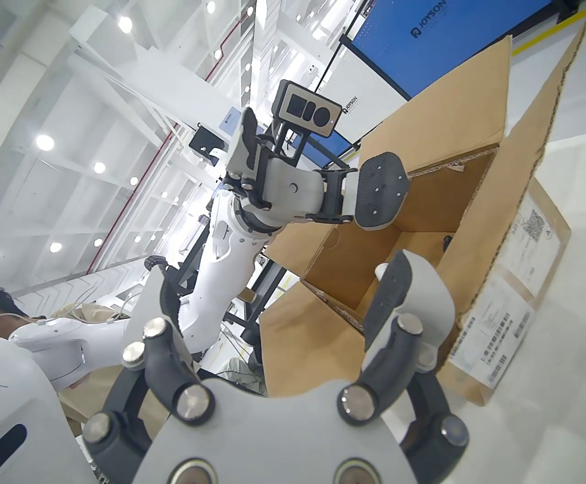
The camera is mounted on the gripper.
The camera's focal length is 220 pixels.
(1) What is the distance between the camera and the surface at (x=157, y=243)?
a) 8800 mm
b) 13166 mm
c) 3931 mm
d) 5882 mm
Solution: d)
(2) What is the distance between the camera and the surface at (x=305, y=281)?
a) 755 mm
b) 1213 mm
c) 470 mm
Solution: c)
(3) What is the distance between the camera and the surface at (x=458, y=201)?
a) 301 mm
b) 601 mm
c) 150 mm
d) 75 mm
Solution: a)
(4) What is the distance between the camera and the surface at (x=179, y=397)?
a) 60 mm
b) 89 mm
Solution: a)
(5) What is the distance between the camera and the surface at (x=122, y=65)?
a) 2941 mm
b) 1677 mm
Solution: a)
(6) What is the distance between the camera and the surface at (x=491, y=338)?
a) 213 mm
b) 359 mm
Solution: a)
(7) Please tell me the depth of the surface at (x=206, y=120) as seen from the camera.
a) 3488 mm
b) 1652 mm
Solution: a)
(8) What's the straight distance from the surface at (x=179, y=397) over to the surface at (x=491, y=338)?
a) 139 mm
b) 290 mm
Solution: b)
